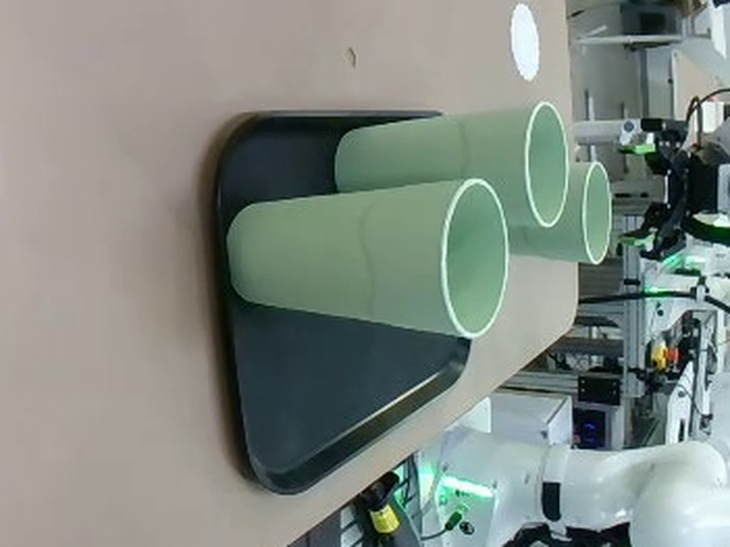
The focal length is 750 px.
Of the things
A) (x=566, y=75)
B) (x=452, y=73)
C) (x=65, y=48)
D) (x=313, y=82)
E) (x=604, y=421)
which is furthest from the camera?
(x=604, y=421)

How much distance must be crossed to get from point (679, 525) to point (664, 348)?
6.318ft

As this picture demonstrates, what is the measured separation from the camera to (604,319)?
2545 millimetres

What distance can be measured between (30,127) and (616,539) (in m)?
0.97

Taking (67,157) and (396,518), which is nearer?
(67,157)

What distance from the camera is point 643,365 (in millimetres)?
2484

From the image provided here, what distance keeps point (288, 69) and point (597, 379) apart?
94.06 inches

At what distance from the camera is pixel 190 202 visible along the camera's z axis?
44.3cm

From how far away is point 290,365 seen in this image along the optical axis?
523 millimetres

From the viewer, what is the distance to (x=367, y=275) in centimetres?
40.3

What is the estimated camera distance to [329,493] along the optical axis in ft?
1.88

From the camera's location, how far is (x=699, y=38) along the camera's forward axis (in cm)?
381.5

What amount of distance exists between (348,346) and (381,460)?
0.12 metres

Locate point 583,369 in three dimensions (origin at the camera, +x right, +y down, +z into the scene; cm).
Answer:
(79.9, 34.8, 267.2)

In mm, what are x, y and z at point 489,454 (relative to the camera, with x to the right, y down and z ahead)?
(173, 252, 1021)

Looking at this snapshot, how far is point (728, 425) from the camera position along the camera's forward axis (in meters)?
2.46

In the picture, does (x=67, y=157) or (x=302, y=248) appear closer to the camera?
(x=67, y=157)

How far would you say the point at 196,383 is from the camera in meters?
0.45

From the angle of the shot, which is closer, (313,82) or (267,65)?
(267,65)

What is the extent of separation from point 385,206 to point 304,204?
0.06m

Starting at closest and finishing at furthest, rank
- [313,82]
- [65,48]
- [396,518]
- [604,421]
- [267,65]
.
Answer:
[65,48], [267,65], [313,82], [396,518], [604,421]

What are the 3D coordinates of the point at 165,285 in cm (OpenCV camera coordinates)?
(-11.5, 0.7, 42.6)

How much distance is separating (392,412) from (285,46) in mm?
314
